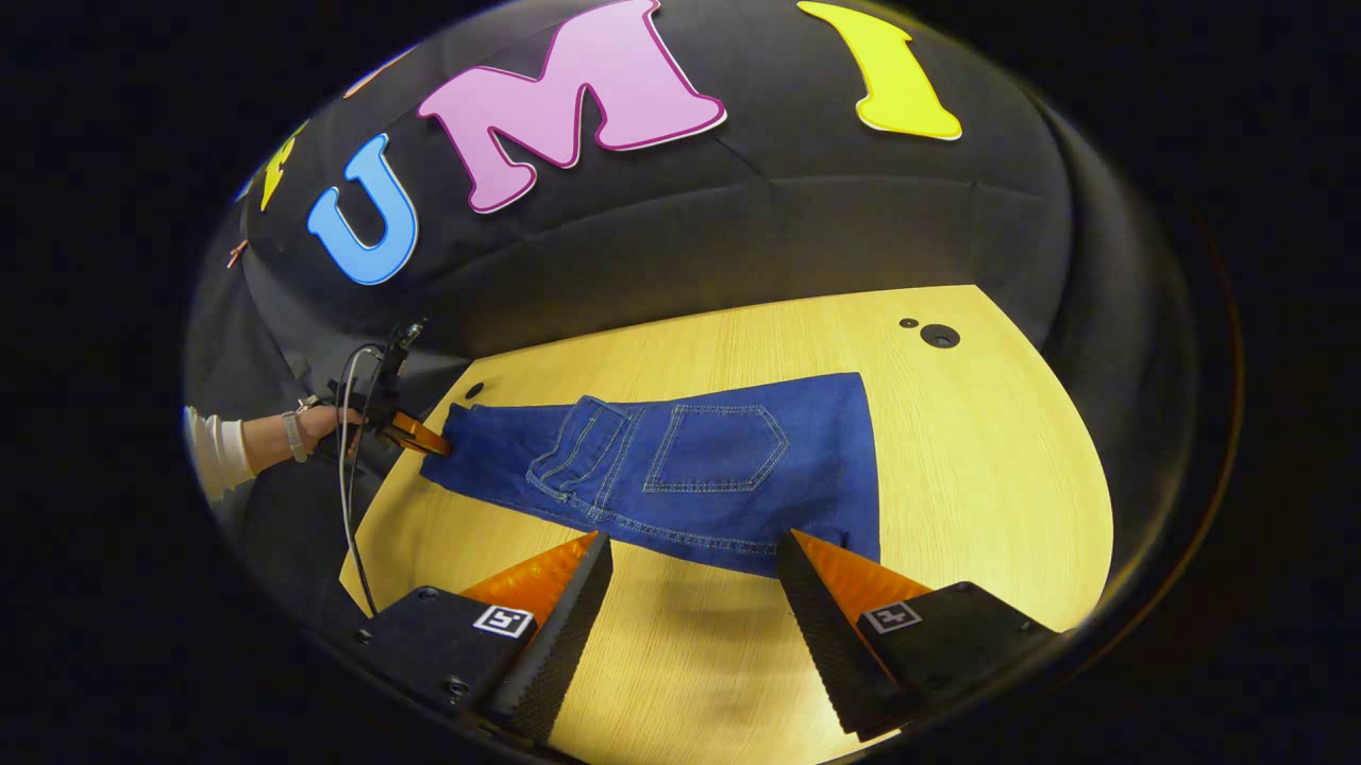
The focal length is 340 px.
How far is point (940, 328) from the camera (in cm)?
36.2
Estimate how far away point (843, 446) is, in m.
0.290
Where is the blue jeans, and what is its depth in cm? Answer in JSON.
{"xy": [696, 474], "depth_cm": 32.1}
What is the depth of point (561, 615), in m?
0.077
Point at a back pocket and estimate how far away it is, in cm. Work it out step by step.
Pixel: (725, 442)
Edges: (657, 448), (787, 448)
Size in the image = 787 - 657 = 130 px
Real size ≈ 13.6 cm
Depth = focal length × real size / size in the image = 340 × 13.6 / 130 = 35.6 cm
